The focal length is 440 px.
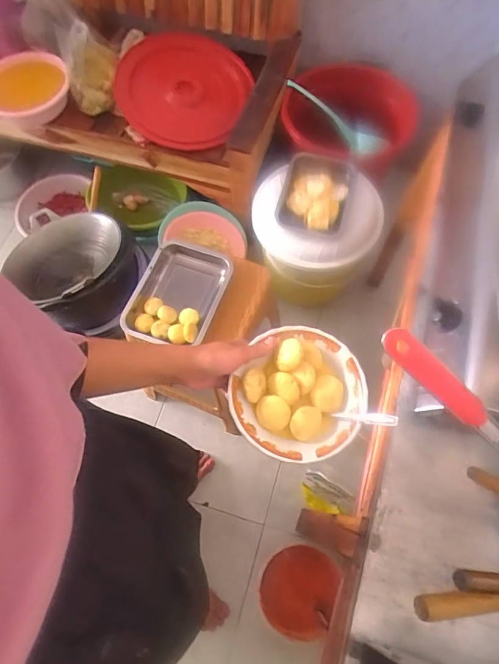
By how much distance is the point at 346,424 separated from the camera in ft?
1.798

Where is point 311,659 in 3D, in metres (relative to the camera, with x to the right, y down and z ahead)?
(0.151, 0.802, 1.082)

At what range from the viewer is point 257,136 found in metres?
1.285

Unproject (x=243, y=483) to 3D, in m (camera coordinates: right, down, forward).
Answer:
(-0.017, 0.441, 1.286)

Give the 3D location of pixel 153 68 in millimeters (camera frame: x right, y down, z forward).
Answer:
(-277, -761, 1275)

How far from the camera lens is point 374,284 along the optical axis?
1.465 meters

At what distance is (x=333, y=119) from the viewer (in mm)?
1324

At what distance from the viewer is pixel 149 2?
1258 mm

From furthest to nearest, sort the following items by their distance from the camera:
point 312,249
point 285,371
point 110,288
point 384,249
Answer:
point 384,249
point 110,288
point 312,249
point 285,371

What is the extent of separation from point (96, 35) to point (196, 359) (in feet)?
4.065

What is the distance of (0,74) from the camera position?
1258 mm

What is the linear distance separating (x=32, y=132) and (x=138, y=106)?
332 mm

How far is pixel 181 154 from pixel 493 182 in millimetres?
816

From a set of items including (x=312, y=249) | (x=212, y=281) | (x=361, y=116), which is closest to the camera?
(x=212, y=281)

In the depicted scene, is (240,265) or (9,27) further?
(9,27)

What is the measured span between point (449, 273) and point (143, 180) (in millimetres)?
1058

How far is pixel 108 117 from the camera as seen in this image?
1288mm

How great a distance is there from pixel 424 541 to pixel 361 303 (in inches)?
35.92

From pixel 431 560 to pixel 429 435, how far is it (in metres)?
0.162

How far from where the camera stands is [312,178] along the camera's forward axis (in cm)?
119.5

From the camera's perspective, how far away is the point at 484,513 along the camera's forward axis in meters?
0.630

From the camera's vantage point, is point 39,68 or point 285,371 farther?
point 39,68

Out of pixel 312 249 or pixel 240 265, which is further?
pixel 312 249
